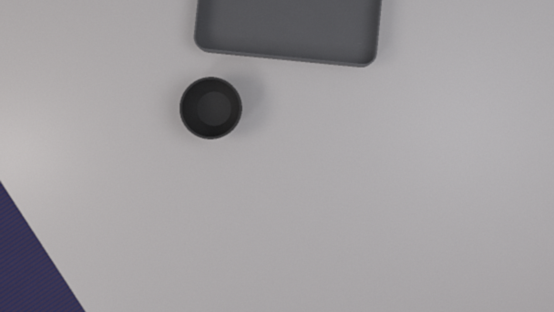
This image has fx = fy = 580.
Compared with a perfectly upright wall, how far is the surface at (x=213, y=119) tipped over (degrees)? 90 degrees.
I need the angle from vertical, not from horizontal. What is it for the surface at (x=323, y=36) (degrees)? 90 degrees.
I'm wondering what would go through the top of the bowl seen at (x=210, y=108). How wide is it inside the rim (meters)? 0.087 meters.
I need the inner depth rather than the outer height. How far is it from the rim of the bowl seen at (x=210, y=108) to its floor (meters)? 0.040 meters.
